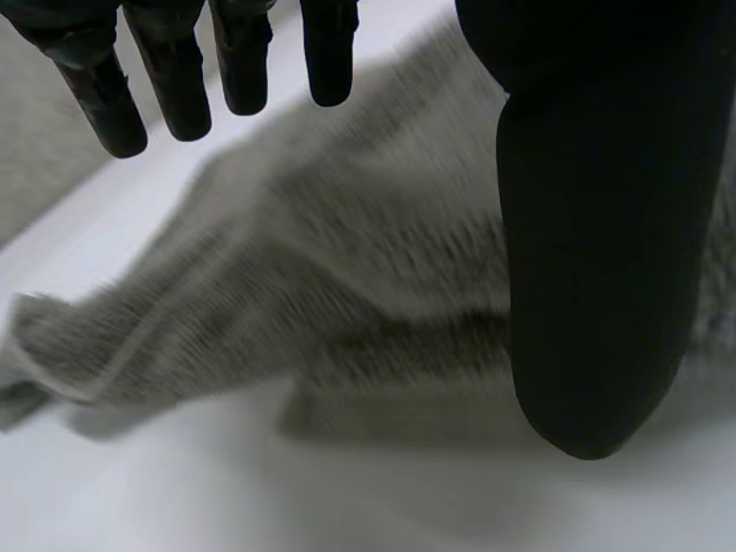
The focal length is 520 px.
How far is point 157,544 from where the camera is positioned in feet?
0.698

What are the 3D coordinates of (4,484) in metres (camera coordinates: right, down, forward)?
(-0.208, 0.120, 0.283)

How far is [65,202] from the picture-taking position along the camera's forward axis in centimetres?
58.2

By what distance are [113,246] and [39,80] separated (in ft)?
0.873

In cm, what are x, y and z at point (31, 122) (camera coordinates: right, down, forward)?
(-37.5, -17.1, 56.7)

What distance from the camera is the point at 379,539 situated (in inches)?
7.07

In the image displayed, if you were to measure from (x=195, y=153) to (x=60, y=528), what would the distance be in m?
0.406

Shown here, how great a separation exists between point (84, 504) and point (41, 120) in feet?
1.618

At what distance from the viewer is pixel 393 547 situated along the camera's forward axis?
0.176 meters

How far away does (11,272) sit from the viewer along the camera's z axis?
488 millimetres

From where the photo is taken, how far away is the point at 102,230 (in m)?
0.488

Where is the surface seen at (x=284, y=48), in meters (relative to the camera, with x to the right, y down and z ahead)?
(-0.117, -0.318, 0.733)

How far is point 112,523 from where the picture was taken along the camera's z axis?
9.07 inches

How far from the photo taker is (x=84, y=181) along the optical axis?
24.17 inches

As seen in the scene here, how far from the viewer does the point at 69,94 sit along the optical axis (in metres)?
0.599
